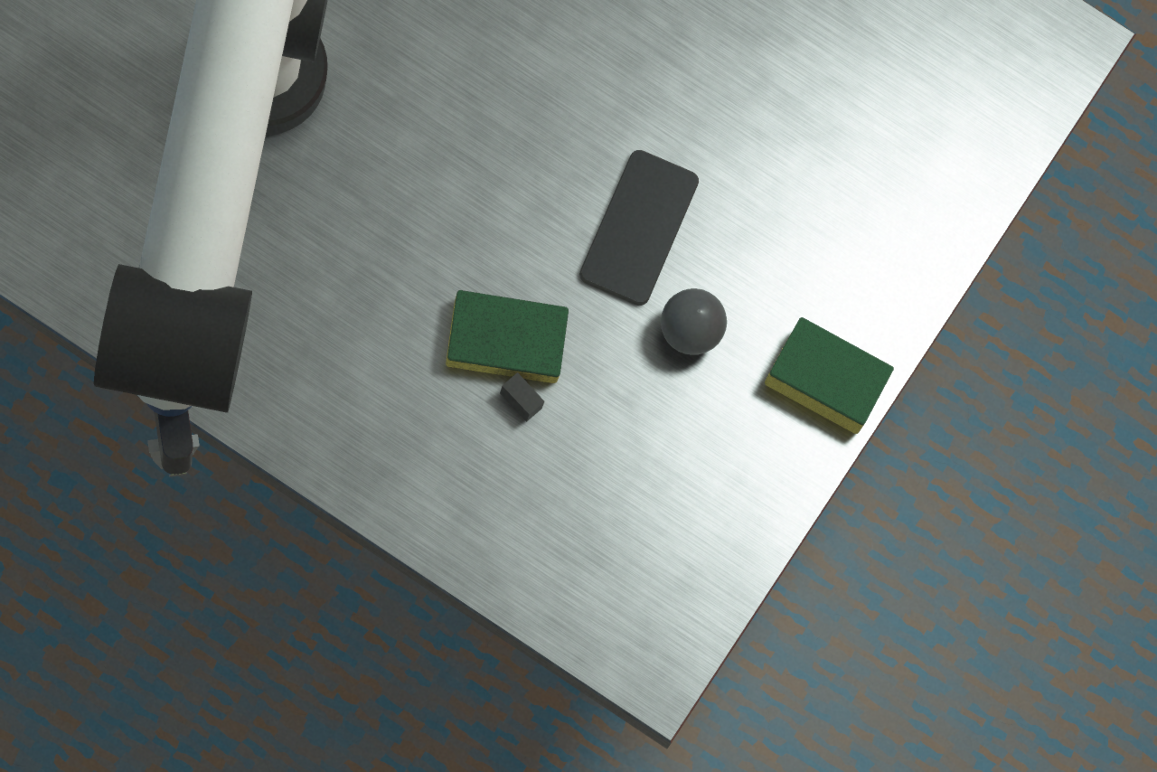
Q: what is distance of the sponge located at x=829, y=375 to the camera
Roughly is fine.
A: 3.7 metres.
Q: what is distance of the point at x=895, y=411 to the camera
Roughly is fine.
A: 4.6 metres.
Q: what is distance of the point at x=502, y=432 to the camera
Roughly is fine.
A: 3.7 metres.
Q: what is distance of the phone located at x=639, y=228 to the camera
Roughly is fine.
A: 3.8 metres.
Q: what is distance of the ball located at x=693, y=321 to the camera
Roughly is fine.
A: 3.7 metres.
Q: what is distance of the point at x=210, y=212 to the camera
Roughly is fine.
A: 3.0 metres.
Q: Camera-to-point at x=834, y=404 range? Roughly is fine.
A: 3.7 metres.
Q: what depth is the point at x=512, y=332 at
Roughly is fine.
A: 3.7 metres.
